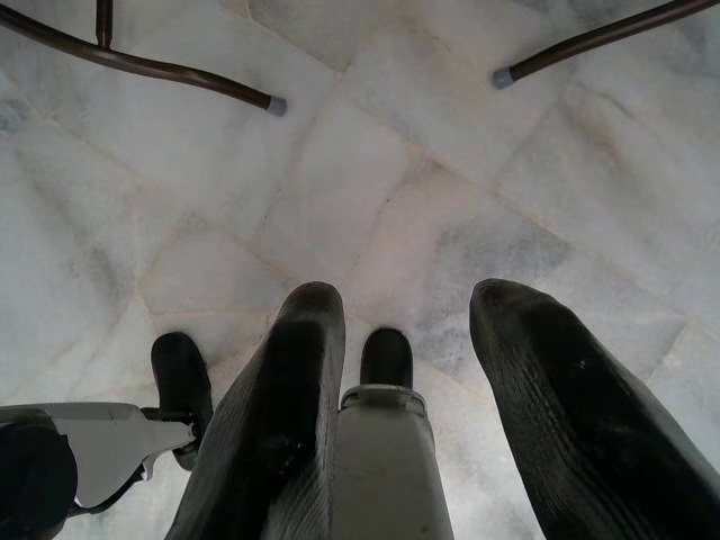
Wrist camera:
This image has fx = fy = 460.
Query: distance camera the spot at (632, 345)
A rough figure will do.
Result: 25 in
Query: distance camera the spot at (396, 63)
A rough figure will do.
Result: 27 in
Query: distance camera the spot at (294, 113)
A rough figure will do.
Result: 27 in
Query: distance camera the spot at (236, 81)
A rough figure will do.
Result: 25 in
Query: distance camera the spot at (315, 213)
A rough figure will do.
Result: 27 in
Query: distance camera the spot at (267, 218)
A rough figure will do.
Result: 27 in
